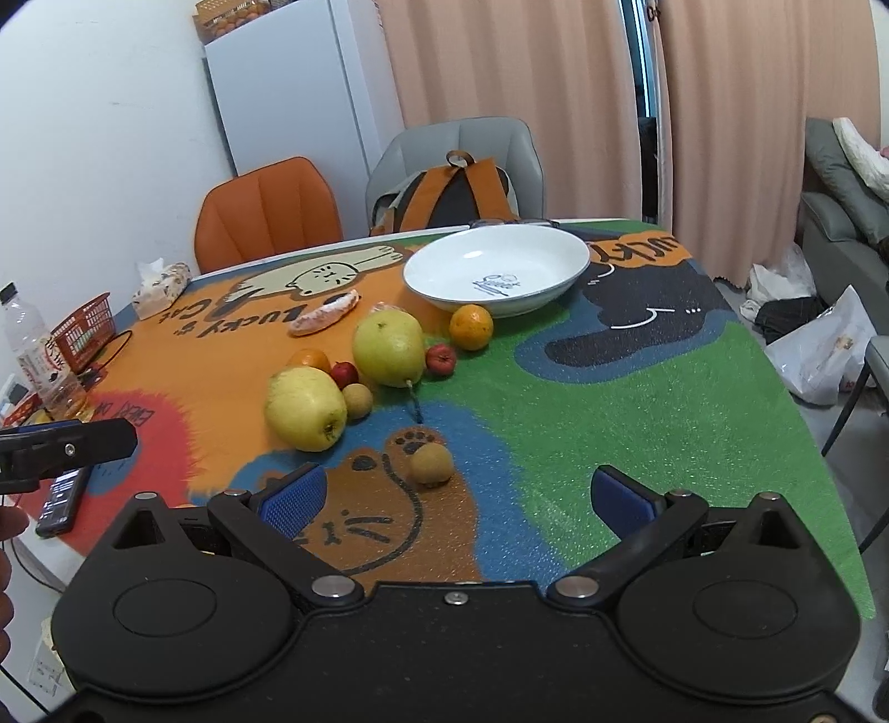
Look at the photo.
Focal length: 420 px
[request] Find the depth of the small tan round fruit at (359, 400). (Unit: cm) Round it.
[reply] Roughly 32 centimetres.
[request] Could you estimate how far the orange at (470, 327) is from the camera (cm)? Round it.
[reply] Roughly 35 centimetres.
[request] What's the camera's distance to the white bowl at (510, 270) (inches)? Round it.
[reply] Roughly 19 inches.
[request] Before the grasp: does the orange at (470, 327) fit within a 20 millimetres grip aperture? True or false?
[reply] False.
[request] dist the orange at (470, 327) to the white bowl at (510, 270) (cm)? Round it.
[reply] Roughly 16 centimetres.
